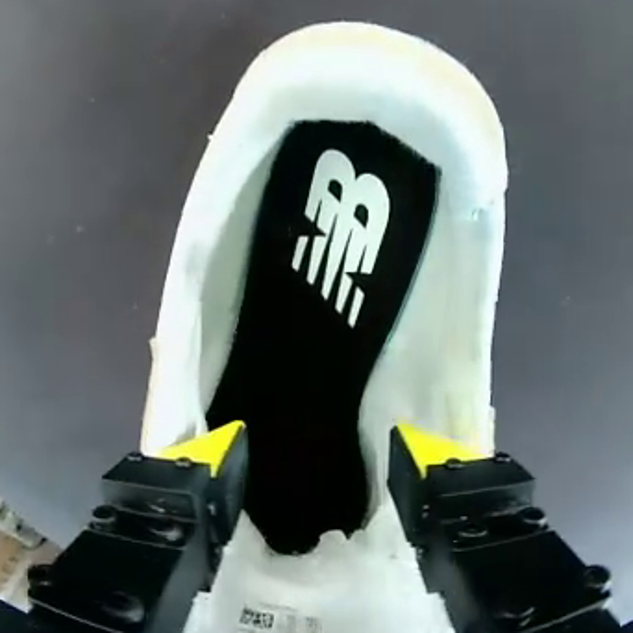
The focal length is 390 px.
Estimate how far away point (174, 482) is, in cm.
7.6
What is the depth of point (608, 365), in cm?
17.5
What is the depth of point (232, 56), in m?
0.16
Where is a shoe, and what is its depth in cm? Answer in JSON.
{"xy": [328, 308], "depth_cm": 14.3}
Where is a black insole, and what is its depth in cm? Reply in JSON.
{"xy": [345, 211], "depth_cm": 13.1}
